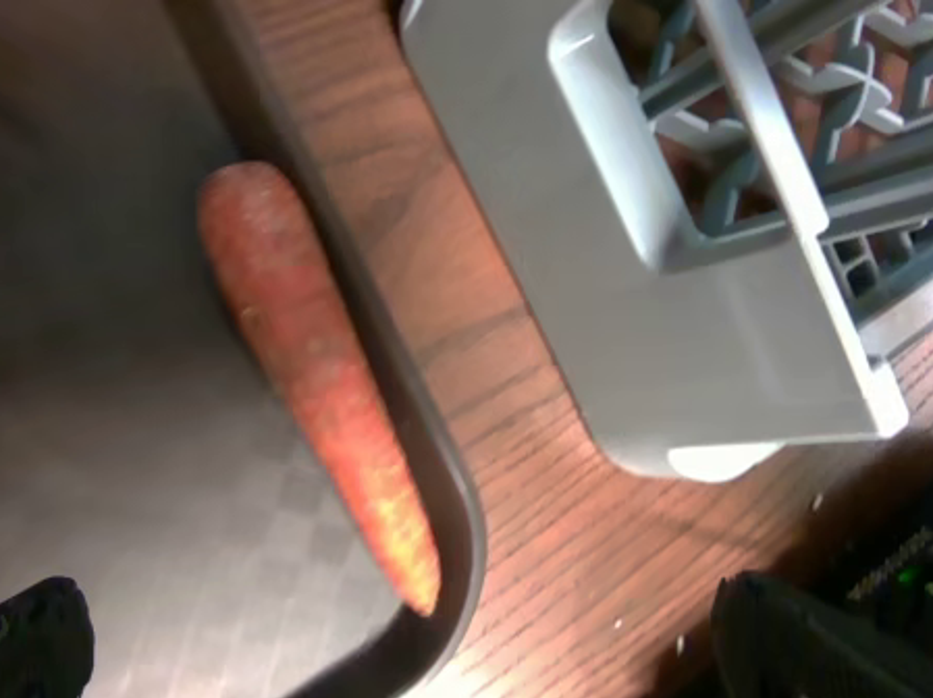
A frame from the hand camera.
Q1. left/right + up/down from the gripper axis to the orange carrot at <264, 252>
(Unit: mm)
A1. The sideways and vertical offset from the gripper's axis to the orange carrot at <264, 252> is 32 millimetres to the left and 26 millimetres up.

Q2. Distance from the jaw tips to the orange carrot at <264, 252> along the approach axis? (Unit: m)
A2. The axial distance from the jaws to the orange carrot at <264, 252> is 0.092 metres.

